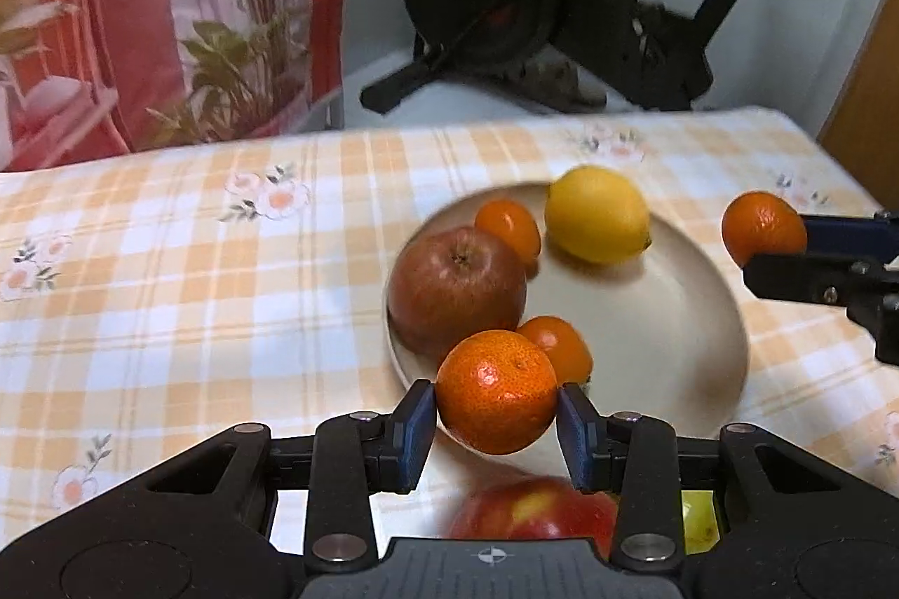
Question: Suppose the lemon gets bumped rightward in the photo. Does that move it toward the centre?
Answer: No

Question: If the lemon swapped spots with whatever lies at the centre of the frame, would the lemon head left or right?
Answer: Left

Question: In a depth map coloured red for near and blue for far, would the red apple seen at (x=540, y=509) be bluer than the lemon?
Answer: No

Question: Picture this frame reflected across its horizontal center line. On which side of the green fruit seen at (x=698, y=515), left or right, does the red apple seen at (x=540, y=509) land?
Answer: Left

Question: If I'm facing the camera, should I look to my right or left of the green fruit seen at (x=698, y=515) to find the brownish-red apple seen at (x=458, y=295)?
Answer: Right

